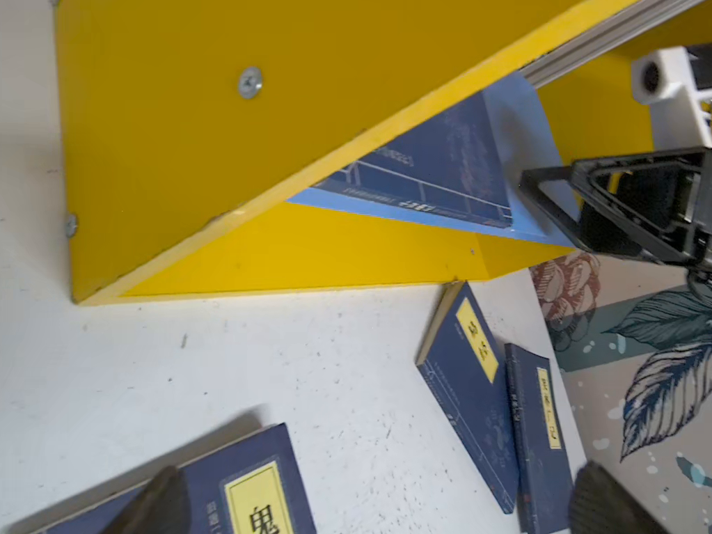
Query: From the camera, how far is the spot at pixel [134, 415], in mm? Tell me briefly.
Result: Roughly 243 mm.
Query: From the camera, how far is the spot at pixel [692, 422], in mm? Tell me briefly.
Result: Roughly 710 mm.
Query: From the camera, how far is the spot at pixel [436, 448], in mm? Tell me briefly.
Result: Roughly 434 mm.
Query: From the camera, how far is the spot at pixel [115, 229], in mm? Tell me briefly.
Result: Roughly 209 mm.
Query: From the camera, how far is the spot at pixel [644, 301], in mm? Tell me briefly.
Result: Roughly 754 mm.
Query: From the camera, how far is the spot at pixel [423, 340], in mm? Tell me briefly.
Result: Roughly 469 mm.
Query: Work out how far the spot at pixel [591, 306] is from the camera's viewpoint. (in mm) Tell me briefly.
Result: Maybe 806 mm.
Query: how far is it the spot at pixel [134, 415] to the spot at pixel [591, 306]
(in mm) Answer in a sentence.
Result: They're about 764 mm apart.
